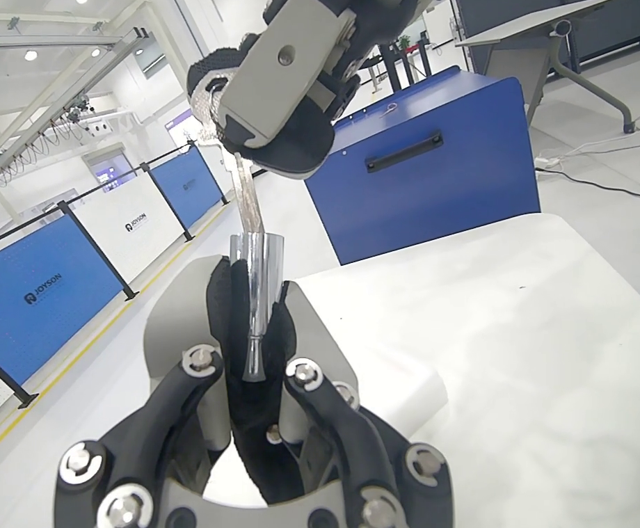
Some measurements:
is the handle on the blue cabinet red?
No, it's black.
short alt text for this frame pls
Gripper holding a shiny metal piece in a bright workshop
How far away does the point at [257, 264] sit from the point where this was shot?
It's 0.115 metres away.
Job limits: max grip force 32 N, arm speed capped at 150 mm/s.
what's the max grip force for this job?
The max grip force is 32 N.
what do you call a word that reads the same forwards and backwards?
A palindrome
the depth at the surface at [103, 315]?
Somewhere near 3.127 metres.
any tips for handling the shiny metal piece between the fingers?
Grip it firmly but gently so the smooth surface doesn't slip or get scratched.
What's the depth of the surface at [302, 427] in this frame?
Approximately 0.085 metres.
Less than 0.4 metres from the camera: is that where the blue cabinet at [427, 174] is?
no
